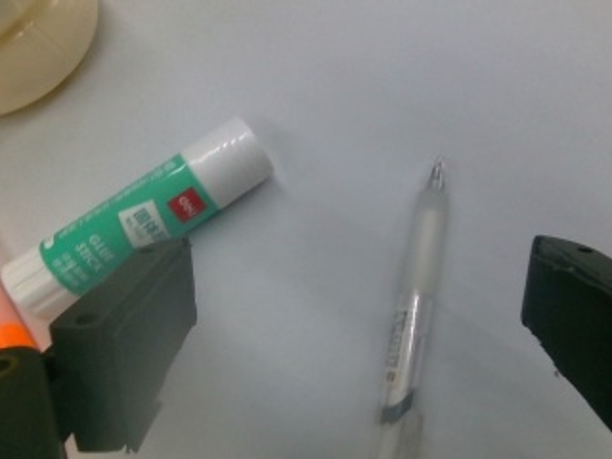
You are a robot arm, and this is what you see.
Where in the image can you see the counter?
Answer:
<538, 115>
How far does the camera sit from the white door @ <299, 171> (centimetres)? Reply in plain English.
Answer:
This image doesn't seem to have a white door in it.
